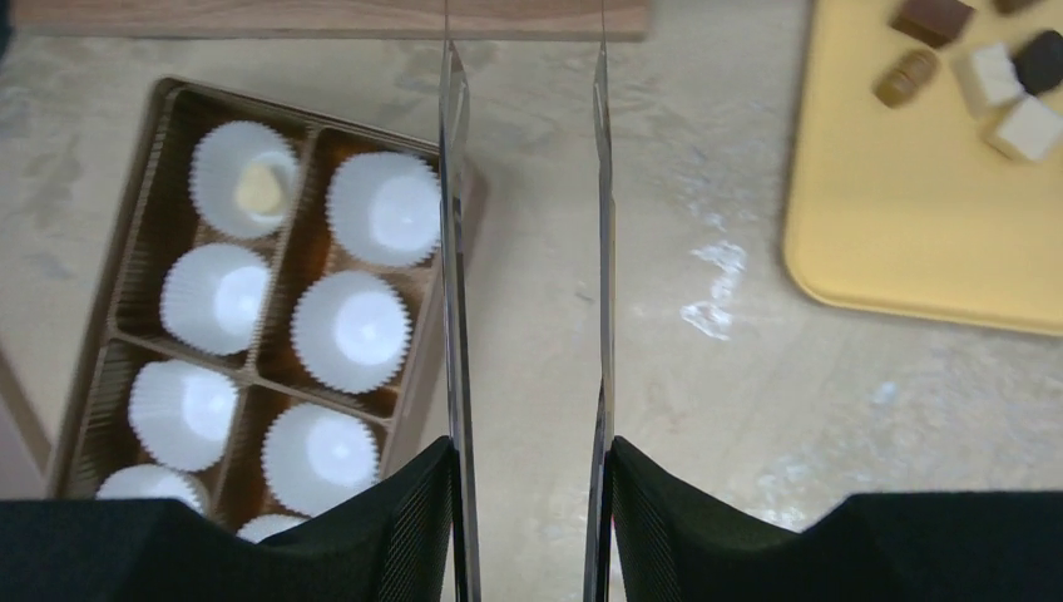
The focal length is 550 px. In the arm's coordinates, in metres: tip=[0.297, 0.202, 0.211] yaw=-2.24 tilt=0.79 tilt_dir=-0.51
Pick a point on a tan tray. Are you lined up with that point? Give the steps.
Tan tray: pixel (161, 228)
Spot straight below the gripper: (582, 378)
Error right in the picture ~ -0.262 m
Error up in the picture ~ 0.096 m
Picture right, in the arm's axes = (cos(yaw), sin(yaw)) = (cos(-2.24), sin(-2.24)) = (-0.620, -0.784)
Picture up, in the arm's axes = (-sin(yaw), cos(yaw)) = (0.784, -0.620)
Move = error right * picture right + error up * picture up = -0.262 * (-0.620, -0.784) + 0.096 * (0.784, -0.620) = (0.238, 0.146) m
Target = tip + move = (0.297, 0.202) + (0.238, 0.146) = (0.535, 0.348) m
Distance to move = sqrt(0.238**2 + 0.146**2) = 0.279 m
Lined up (within 0.02 m)? 0.279 >= 0.02, so no
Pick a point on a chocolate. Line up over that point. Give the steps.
Chocolate: pixel (1034, 69)
Spot straight below the gripper: (582, 378)
Error right in the picture ~ 0.252 m
Error up in the picture ~ 0.173 m
Picture right, in the arm's axes = (cos(yaw), sin(yaw)) = (cos(-2.24), sin(-2.24)) = (-0.620, -0.784)
Picture up, in the arm's axes = (-sin(yaw), cos(yaw)) = (0.784, -0.620)
Move = error right * picture right + error up * picture up = 0.252 * (-0.620, -0.784) + 0.173 * (0.784, -0.620) = (-0.021, -0.305) m
Target = tip + move = (0.297, 0.202) + (-0.021, -0.305) = (0.276, -0.103) m
Distance to move = sqrt((-0.021)**2 + (-0.305)**2) = 0.306 m
Lined up already (within 0.02 m)? 0.306 >= 0.02, so no
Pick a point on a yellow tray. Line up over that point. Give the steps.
Yellow tray: pixel (924, 220)
Spot straight below the gripper: (582, 378)
Error right in the picture ~ 0.203 m
Error up in the picture ~ 0.094 m
Picture right, in the arm's axes = (cos(yaw), sin(yaw)) = (cos(-2.24), sin(-2.24)) = (-0.620, -0.784)
Picture up, in the arm's axes = (-sin(yaw), cos(yaw)) = (0.784, -0.620)
Move = error right * picture right + error up * picture up = 0.203 * (-0.620, -0.784) + 0.094 * (0.784, -0.620) = (-0.052, -0.217) m
Target = tip + move = (0.297, 0.202) + (-0.052, -0.217) = (0.245, -0.015) m
Distance to move = sqrt((-0.052)**2 + (-0.217)**2) = 0.223 m
Lined up already (within 0.02 m)? 0.223 >= 0.02, so no
